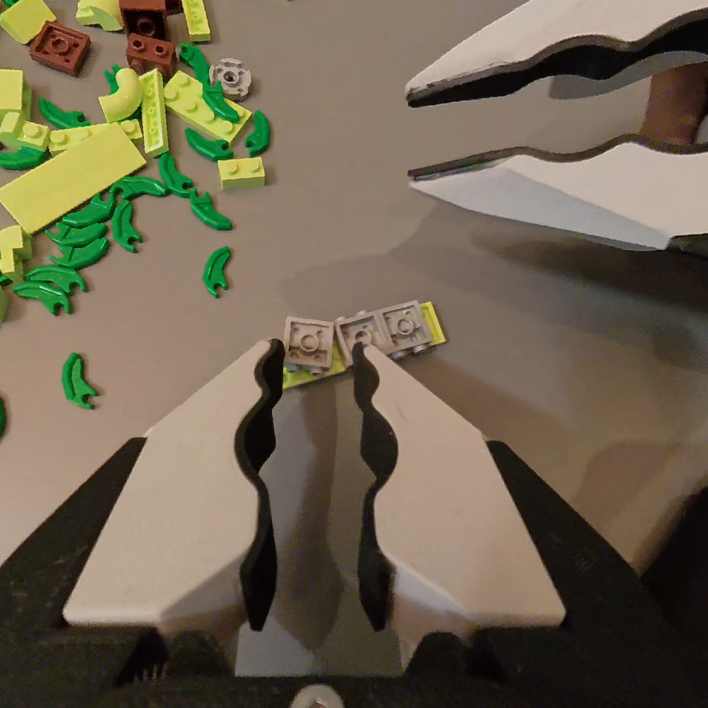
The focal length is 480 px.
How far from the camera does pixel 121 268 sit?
6.47 inches

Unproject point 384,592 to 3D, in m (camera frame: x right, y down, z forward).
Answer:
(0.004, 0.037, 0.070)

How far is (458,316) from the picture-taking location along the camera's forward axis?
0.618 feet

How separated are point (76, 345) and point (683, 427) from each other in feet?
0.75

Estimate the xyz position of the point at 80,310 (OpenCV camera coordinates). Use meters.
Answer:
(-0.093, -0.014, 0.157)

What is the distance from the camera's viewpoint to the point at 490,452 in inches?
3.64

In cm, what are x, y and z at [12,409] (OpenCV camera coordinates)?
(-10.9, 1.8, 14.3)

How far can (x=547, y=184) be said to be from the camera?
120 millimetres

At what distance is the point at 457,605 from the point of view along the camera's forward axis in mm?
63

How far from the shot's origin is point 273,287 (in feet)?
0.57

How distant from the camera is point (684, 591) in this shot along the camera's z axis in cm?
15.8

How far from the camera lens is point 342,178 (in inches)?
7.66

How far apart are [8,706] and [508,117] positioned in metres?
0.25

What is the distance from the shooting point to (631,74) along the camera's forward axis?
14.0cm
